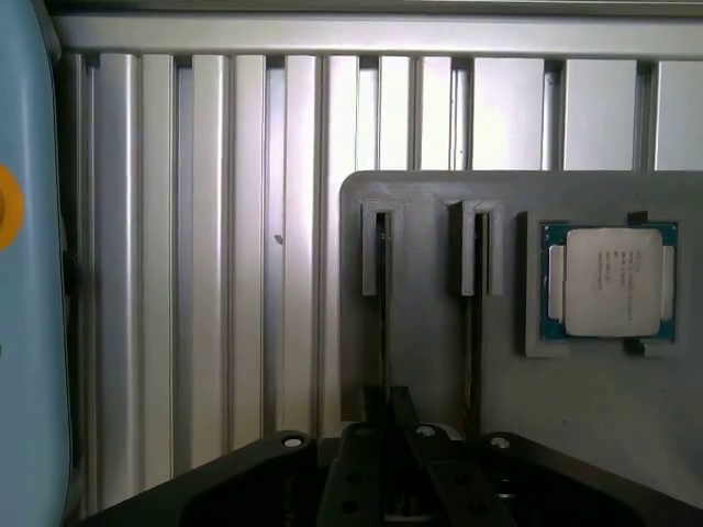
In this image, is the square processor chip narrower than 110 mm?
A: Yes B: No
Answer: A
Looking at this photo, what's the depth of the square processor chip?
A: 79 mm B: 38 mm C: 18 mm D: 164 mm
Answer: D
